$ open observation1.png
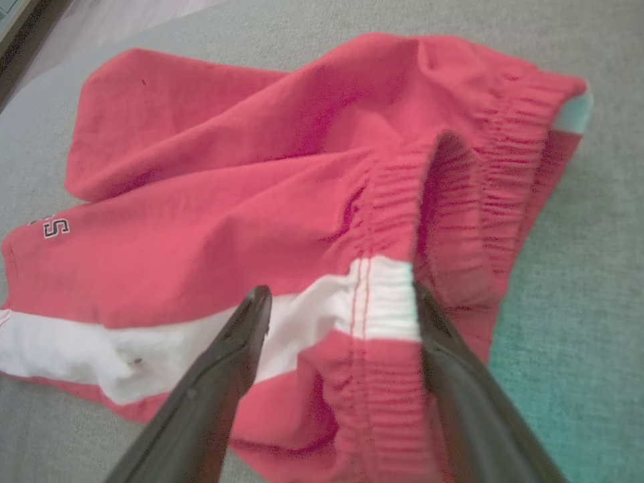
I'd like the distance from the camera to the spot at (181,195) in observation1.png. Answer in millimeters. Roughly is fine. 151
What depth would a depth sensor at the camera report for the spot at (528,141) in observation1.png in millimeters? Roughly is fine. 99
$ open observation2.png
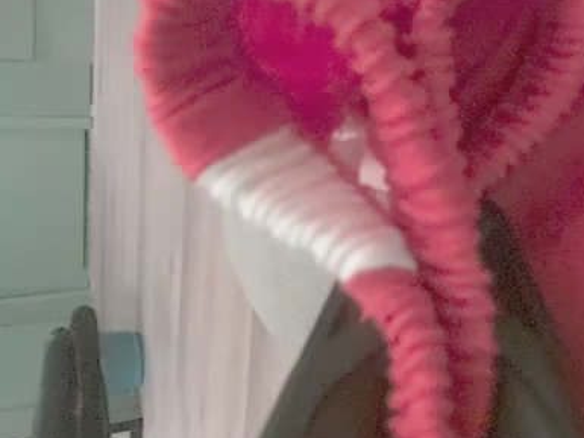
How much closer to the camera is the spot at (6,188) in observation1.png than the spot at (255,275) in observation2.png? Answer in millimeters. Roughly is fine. 126
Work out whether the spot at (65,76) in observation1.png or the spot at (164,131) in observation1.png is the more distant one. spot at (65,76) in observation1.png
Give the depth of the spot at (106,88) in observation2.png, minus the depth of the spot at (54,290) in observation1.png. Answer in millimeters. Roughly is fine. 2678
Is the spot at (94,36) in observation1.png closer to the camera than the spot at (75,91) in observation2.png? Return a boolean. True
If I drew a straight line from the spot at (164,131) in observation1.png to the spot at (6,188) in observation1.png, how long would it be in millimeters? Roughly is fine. 273
